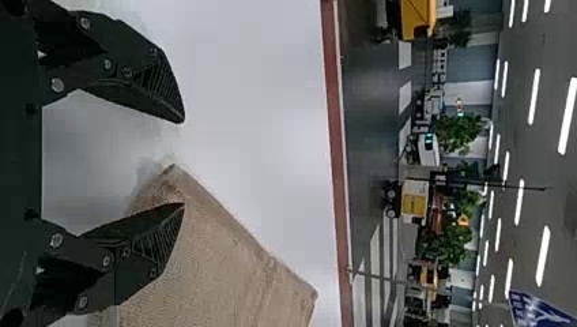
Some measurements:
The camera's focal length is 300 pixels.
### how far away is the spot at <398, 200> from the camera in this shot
515 centimetres.

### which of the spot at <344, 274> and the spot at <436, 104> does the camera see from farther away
The spot at <436, 104>.

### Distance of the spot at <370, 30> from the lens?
391 centimetres.

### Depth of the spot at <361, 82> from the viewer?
363 centimetres.

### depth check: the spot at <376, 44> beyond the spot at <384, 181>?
No.

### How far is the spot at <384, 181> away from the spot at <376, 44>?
227 centimetres.

